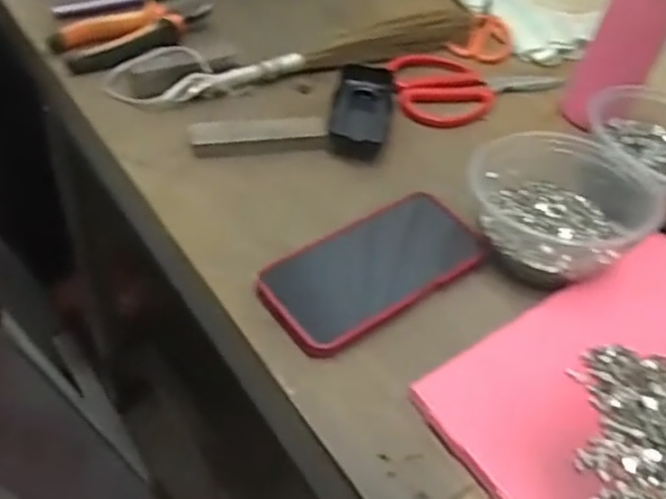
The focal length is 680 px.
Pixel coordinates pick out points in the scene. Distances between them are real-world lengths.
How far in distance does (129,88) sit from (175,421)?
1.969ft

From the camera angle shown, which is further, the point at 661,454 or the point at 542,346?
the point at 542,346

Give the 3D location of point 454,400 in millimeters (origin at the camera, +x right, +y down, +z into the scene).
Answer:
(74, 92, 417)

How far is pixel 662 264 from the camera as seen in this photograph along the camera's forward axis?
0.510m

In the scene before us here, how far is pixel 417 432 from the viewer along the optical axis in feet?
1.367

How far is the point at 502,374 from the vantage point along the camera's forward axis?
0.432m

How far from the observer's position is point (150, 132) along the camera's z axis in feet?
1.849

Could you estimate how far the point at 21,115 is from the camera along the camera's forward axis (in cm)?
91.2

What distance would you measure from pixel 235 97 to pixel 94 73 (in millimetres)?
124

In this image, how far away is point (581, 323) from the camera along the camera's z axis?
0.471 metres

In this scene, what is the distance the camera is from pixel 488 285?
0.498m

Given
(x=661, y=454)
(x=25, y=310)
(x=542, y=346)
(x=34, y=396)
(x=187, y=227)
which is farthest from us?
(x=25, y=310)

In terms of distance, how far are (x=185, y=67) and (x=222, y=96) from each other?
0.041m

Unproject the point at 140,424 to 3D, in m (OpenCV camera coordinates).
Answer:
(-0.297, 0.271, 1.062)

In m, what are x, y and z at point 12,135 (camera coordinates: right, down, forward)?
(-0.429, -0.152, 0.914)

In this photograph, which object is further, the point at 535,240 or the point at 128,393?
the point at 128,393

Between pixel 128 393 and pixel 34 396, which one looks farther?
pixel 128 393

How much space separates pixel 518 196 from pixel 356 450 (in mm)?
243

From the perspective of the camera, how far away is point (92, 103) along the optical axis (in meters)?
0.571

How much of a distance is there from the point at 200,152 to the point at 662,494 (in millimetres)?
405

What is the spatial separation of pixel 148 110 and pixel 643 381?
0.435 m

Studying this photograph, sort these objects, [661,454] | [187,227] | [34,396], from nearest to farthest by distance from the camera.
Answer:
[661,454], [187,227], [34,396]

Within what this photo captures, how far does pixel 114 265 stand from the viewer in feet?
3.027
